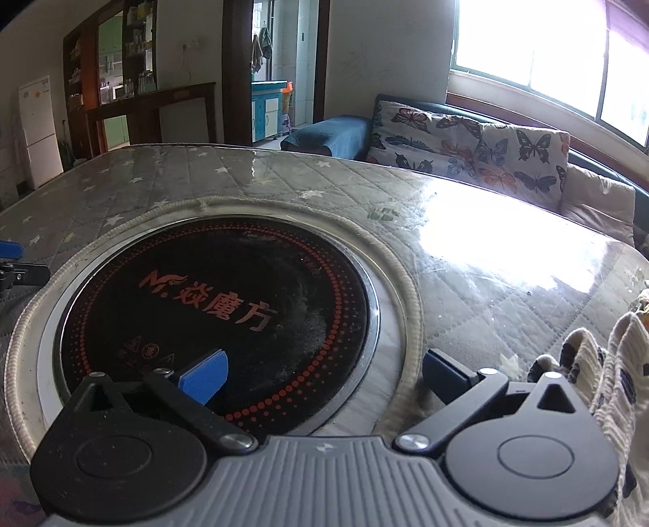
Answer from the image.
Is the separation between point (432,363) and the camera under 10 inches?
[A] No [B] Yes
B
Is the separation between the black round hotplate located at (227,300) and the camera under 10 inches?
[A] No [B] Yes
B
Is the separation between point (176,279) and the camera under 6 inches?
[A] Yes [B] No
B
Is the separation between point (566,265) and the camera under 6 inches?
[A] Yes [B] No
B
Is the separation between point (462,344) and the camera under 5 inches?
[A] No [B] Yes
A
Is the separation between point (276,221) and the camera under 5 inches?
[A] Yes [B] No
B
